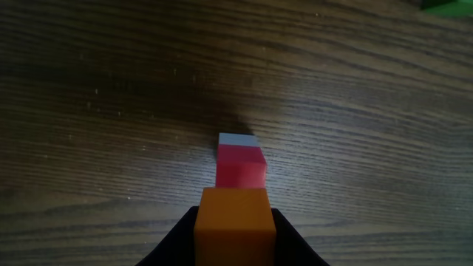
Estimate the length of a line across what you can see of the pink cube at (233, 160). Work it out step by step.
True size ≈ 2.5 cm
Edge pixels: (216, 159), (266, 162)
Apparent size = sqrt((266 - 216)^2 + (162 - 159)^2) = 50 px
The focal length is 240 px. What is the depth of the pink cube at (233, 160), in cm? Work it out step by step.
Distance from the camera = focal length * true size / apparent size = 240 * 2.5 / 50 = 12.0 cm
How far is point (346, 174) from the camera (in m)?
0.18
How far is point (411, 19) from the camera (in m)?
0.15
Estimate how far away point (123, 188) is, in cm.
17.9
